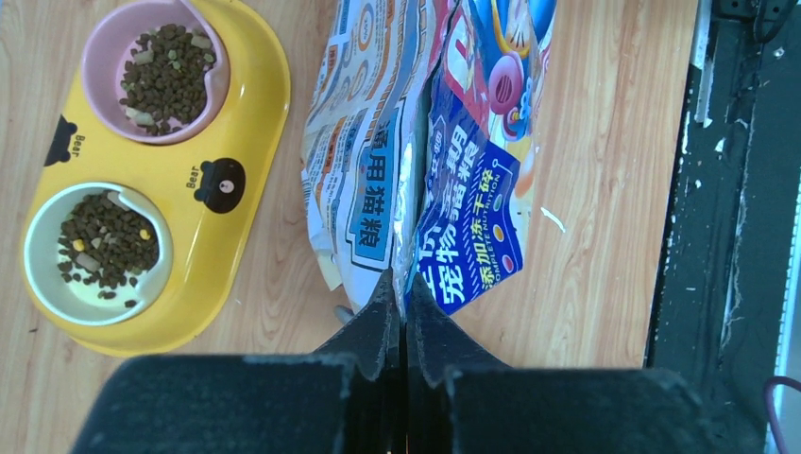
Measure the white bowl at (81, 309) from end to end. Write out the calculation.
Real size ≈ 13.2 cm
Edge pixels: (24, 254), (172, 254)
Size in the image = 172 − 24 = 148 px
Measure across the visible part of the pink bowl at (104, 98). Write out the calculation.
Real size ≈ 13.4 cm
Edge pixels: (81, 72), (229, 72)
Size in the image = 229 − 81 = 148 px
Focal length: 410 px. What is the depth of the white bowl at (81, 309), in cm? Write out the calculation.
Distance from the camera = focal length × real size / size in the image = 410 × 13.2 / 148 = 36.6 cm
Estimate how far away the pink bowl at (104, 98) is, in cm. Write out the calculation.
Distance from the camera = focal length × real size / size in the image = 410 × 13.4 / 148 = 37.1 cm
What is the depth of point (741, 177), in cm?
40.3
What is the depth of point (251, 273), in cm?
41.0
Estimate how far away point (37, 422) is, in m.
0.41
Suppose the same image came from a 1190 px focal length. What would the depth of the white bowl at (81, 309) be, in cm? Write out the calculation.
Distance from the camera = focal length × real size / size in the image = 1190 × 13.2 / 148 = 106.1 cm
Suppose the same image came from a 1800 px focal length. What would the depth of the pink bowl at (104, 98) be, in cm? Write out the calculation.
Distance from the camera = focal length × real size / size in the image = 1800 × 13.4 / 148 = 163.0 cm
